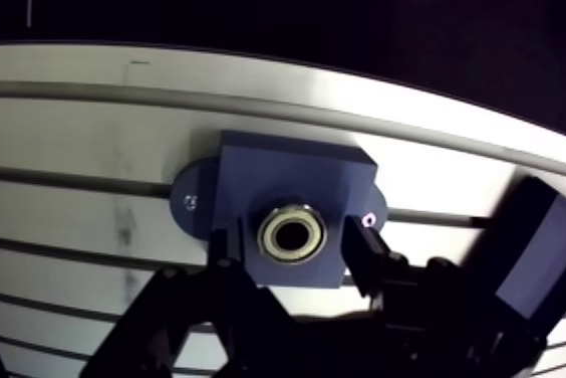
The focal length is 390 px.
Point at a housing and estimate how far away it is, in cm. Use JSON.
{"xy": [290, 179], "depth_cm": 17.5}
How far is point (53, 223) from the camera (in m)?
0.211
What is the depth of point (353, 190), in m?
0.178
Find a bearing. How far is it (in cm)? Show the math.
Pixel: (271, 236)
Opposite edges: (270, 257), (314, 212)
Size in pixels = √((314 − 270)² + (257 − 212)²) = 63 px
Real size ≈ 3.0 cm
Distance from the camera = focal length × real size ÷ size in pixels = 390 × 3.0 ÷ 63 = 18.6 cm
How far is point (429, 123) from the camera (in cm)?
18.8
